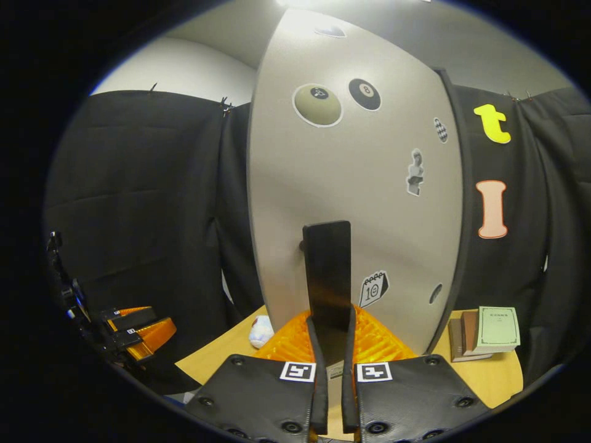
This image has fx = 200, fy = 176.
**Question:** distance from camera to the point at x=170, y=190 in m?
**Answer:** approx. 0.639 m

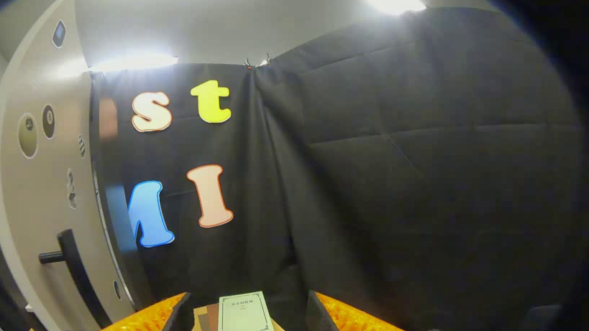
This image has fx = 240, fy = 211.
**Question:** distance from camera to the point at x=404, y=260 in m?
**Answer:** approx. 0.669 m

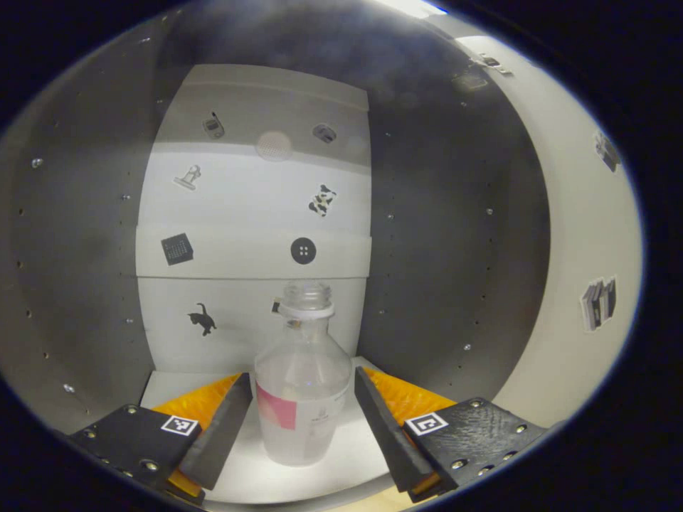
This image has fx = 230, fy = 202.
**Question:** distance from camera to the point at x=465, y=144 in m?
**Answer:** approx. 0.217 m

